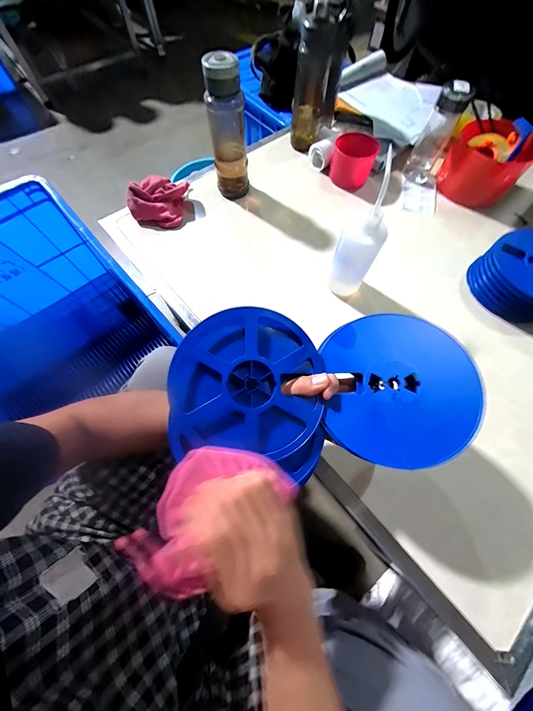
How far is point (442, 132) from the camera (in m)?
0.564
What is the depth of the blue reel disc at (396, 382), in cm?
27.9
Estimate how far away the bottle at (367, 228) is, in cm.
42.9
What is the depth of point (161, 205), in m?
0.543
